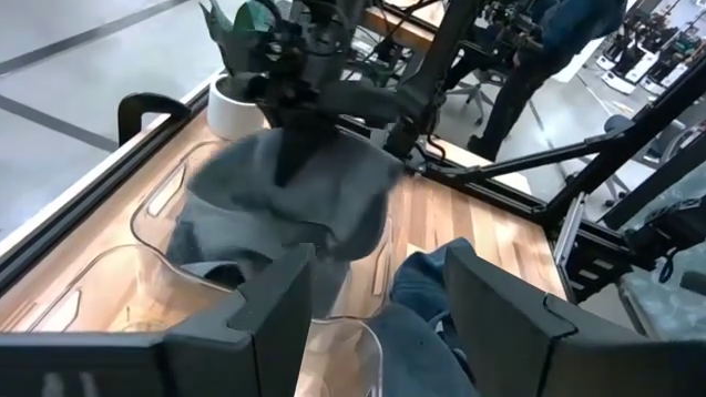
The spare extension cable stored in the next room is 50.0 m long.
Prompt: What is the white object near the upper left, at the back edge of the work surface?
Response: A white pot with a green plant

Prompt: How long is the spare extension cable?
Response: The spare extension cable is 50.0 m long.

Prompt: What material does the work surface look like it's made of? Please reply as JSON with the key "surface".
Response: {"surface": "light wood"}

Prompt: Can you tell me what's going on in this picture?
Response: A robot's gripper camera looks over a wooden work surface with clear plastic bins, where another robot arm is holding up a piece of grey fabric and more dark cloth lies nearby.

Prompt: What's the distance from my viewpoint to the point at 287,199?
Response: 14.6 inches

Prompt: distance from camera to the spot at pixel 156,91?
Response: 84.9 inches

